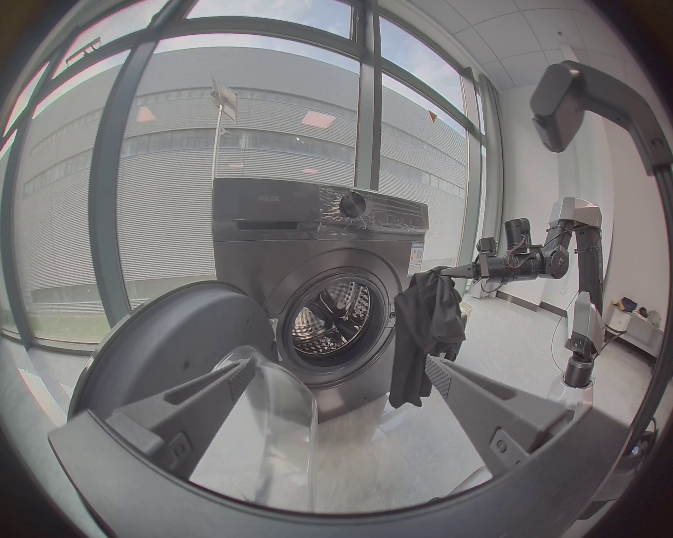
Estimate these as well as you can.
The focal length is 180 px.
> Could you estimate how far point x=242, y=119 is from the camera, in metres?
around 0.741 metres
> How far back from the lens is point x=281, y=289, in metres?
around 0.395 metres
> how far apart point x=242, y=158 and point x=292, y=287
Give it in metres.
around 0.831 metres
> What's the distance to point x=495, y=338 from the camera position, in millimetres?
around 1116 millimetres
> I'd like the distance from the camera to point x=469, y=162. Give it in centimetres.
around 156.8 centimetres
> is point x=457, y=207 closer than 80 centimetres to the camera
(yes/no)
no
